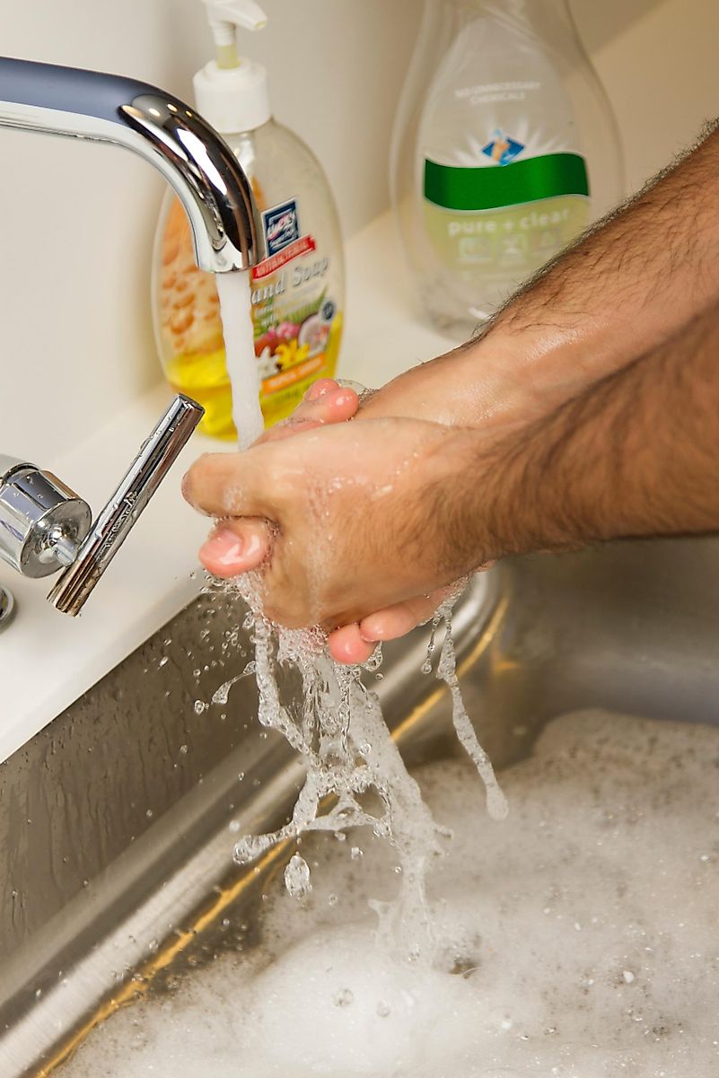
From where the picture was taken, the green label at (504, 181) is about 37.9 in away.
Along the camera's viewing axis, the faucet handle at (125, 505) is 30.8 in out.
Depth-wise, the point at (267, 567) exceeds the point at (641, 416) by 4.5 in.
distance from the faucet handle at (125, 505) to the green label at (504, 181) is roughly 11.4 in
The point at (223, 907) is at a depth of 36.0 in.
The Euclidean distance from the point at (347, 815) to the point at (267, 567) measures 7.4 in.
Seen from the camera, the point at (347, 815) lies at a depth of 37.5 in.
